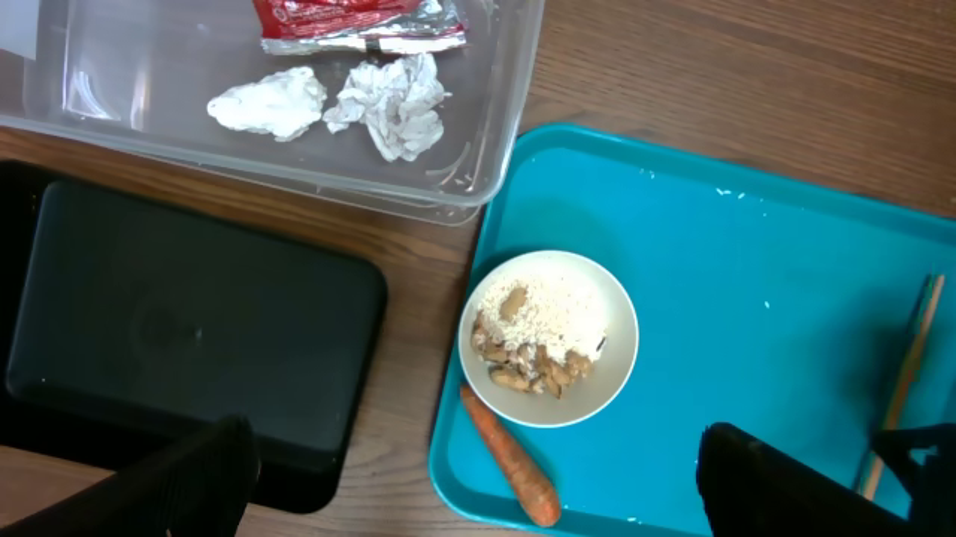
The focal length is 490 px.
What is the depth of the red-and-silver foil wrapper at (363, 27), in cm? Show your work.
Actual span ≈ 12.4 cm
Edge pixels: (263, 27), (465, 27)
Span in the image = 465 − 263 = 202 px
Depth = focal length × actual span ÷ span in the image = 490 × 12.4 ÷ 202 = 30.1 cm
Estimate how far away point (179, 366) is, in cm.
35.6
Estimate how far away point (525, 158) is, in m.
0.35
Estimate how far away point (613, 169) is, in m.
0.36
